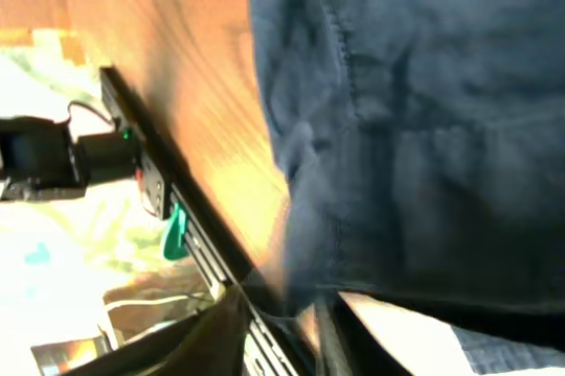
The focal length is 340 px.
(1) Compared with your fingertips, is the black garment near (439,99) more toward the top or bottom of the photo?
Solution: Top.
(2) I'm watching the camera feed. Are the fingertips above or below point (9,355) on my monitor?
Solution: Above.
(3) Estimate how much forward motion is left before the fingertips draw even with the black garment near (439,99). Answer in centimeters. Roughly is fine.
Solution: 7cm.
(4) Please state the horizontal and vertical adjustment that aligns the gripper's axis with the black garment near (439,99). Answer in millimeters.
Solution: 64mm to the right and 47mm up.
